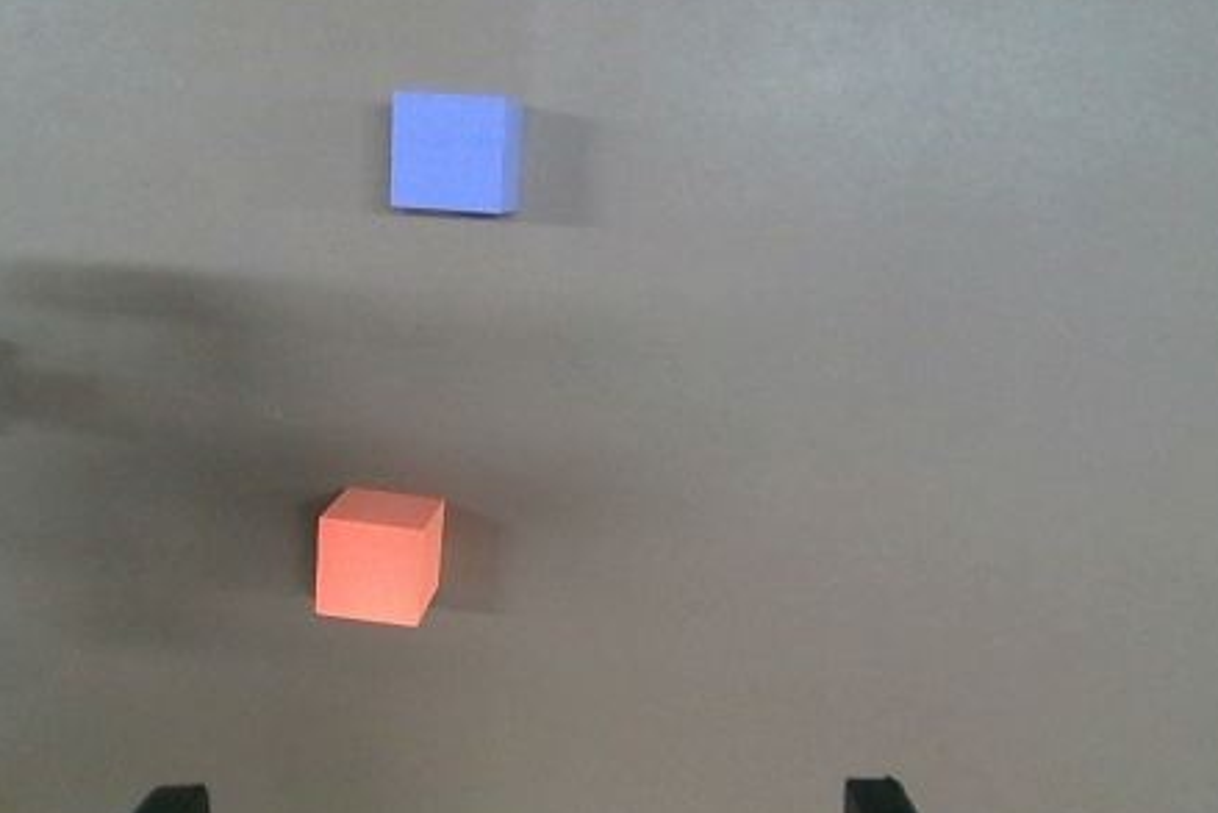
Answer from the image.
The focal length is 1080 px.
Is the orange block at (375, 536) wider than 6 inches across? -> nope
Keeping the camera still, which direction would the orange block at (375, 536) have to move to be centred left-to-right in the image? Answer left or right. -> right
